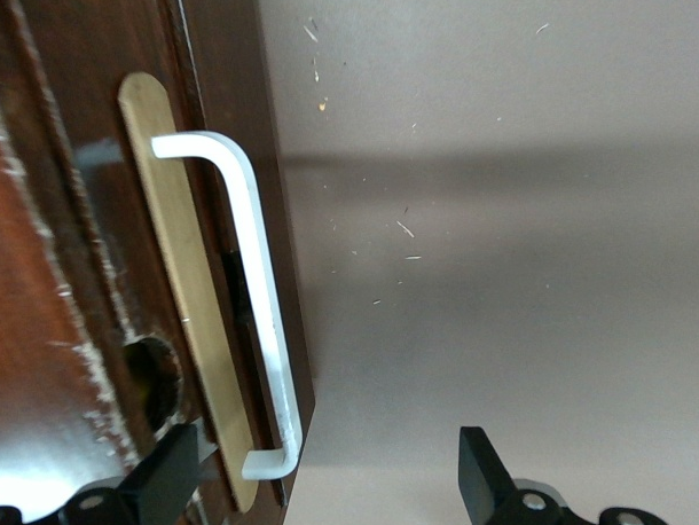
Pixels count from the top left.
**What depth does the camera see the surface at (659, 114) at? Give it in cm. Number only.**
28

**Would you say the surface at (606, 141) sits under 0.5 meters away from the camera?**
yes

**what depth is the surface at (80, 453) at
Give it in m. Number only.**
0.15

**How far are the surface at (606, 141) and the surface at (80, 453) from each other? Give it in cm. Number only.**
33

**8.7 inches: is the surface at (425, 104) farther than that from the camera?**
yes

